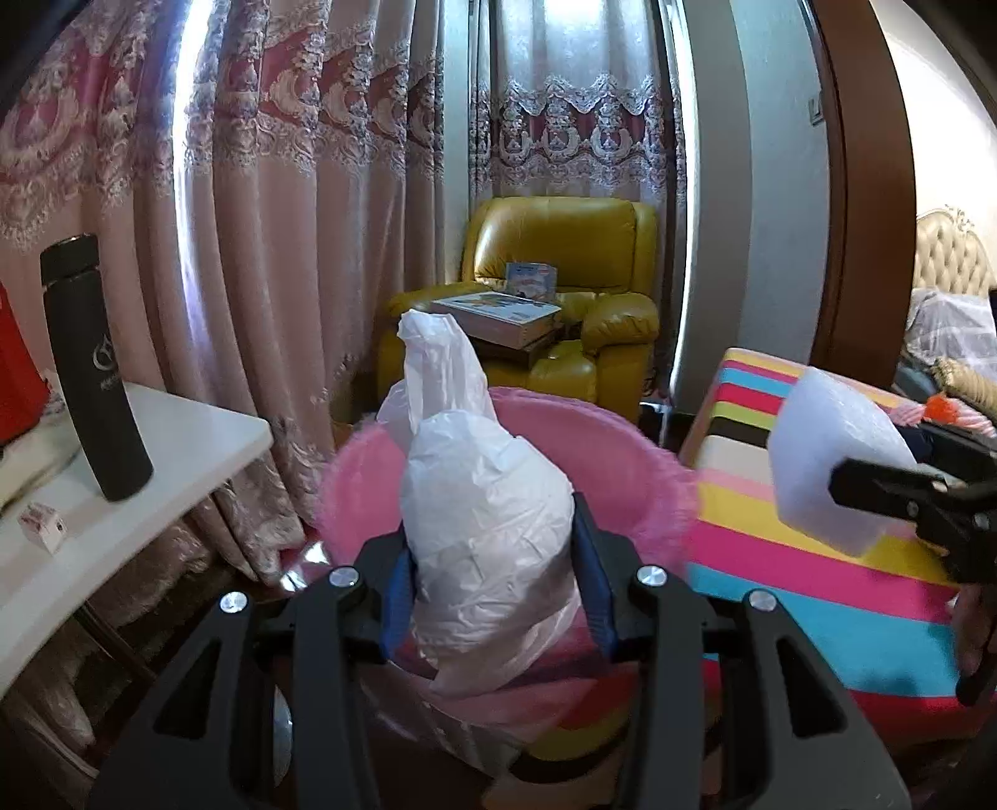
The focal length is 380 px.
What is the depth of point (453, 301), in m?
1.12
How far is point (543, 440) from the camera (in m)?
0.34
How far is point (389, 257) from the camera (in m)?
1.34
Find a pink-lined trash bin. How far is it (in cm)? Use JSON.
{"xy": [639, 493], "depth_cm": 26.9}
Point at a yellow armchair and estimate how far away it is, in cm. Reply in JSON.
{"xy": [600, 243], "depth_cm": 141.3}
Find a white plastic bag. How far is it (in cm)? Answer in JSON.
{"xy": [486, 507], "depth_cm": 9.0}
